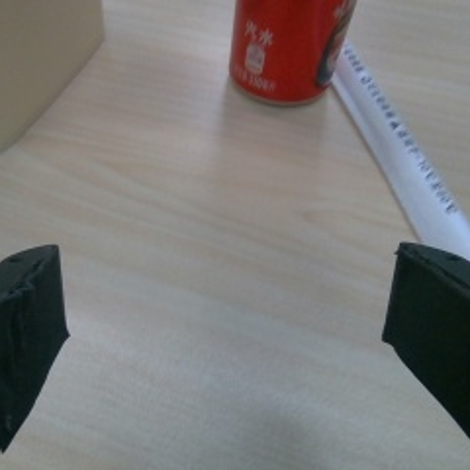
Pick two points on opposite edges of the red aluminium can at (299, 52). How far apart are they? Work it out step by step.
Physical size ≈ 5.3 cm
Edges: (232, 52), (337, 52)
Apparent size = 337 - 232 = 105 px
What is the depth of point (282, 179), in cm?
20.0
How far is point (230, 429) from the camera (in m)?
0.138
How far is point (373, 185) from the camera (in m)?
0.199
